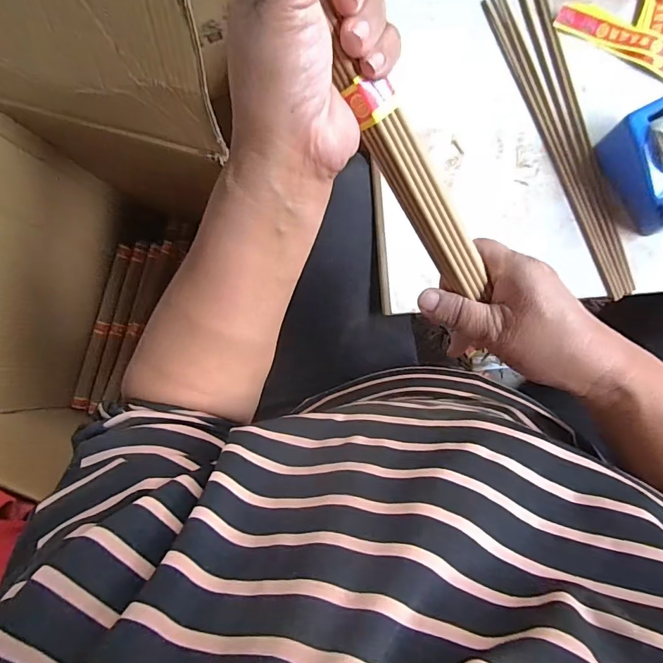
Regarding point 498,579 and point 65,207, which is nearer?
point 498,579

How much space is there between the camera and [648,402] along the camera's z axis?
236 mm

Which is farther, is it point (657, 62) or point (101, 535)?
point (657, 62)

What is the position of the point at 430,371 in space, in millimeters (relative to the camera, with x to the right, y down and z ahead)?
(96, 42, 428)

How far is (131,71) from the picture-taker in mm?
422

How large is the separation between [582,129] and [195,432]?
436 mm

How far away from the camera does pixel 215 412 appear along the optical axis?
0.274 meters

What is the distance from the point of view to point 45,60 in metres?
0.453

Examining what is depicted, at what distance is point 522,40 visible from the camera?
0.443 metres

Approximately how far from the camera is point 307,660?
13.0cm

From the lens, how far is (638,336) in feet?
1.513

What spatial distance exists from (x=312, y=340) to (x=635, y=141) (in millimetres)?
328

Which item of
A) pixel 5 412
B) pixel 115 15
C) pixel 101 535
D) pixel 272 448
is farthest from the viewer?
pixel 5 412

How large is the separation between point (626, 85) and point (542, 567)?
44.6 cm

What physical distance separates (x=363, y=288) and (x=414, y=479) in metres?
0.280

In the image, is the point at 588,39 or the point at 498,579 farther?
the point at 588,39

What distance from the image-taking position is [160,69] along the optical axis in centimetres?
40.7

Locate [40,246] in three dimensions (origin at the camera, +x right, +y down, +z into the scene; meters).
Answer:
(-0.458, -0.130, 0.684)

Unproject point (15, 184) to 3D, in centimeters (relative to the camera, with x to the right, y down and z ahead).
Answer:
(-44.1, -20.2, 61.4)

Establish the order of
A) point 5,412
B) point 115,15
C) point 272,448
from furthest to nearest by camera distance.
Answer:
point 5,412
point 115,15
point 272,448

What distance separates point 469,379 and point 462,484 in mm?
234

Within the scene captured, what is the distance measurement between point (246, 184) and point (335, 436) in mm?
135

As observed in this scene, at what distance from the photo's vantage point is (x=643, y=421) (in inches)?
9.38
